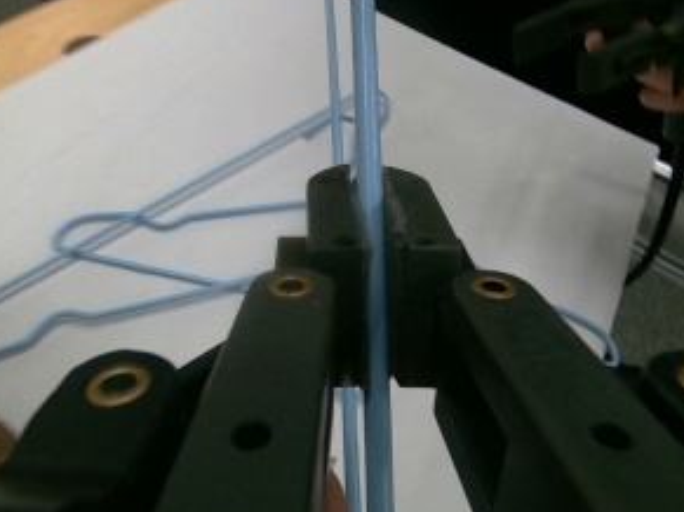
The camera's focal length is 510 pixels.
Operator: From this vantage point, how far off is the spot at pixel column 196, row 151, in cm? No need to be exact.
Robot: around 40 cm
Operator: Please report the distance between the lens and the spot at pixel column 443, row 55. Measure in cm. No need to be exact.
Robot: around 54 cm
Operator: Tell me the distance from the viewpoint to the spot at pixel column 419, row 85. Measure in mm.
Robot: around 505 mm
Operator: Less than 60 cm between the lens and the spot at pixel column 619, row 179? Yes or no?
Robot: yes
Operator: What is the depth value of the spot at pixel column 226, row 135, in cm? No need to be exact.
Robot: around 42 cm
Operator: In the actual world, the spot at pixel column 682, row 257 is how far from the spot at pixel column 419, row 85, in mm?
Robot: around 1205 mm
